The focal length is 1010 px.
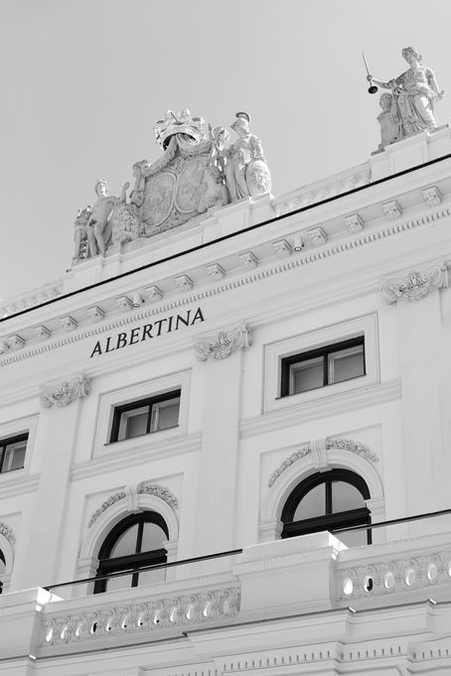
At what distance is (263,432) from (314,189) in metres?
5.44

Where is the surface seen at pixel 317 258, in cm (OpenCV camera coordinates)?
(170, -147, 1871)

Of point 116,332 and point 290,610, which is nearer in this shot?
point 290,610

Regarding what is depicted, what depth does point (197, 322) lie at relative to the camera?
19.6 meters

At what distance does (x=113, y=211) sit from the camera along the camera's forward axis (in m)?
23.0

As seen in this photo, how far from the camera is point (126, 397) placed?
774 inches

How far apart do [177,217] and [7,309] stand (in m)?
4.56

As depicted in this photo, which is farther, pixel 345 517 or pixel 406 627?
pixel 345 517

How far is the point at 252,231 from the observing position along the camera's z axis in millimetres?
19759

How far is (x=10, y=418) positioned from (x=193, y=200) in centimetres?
606

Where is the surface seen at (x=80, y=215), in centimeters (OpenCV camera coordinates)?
(-335, -284, 2349)

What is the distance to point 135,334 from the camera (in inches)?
797

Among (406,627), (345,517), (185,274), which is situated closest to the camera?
(406,627)

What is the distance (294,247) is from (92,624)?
8.10m

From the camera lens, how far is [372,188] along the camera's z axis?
61.1 feet

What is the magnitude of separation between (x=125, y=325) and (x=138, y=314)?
0.41 metres

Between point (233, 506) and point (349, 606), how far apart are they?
16.1 ft

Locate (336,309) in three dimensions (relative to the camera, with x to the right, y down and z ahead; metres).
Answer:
(1.99, -0.52, 18.14)

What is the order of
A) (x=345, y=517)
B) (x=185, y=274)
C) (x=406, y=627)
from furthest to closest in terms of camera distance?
(x=185, y=274)
(x=345, y=517)
(x=406, y=627)

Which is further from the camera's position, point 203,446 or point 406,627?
point 203,446

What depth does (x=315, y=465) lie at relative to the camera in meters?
16.4

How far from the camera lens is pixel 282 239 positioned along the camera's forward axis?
1874 cm

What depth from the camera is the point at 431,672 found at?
36.5 feet
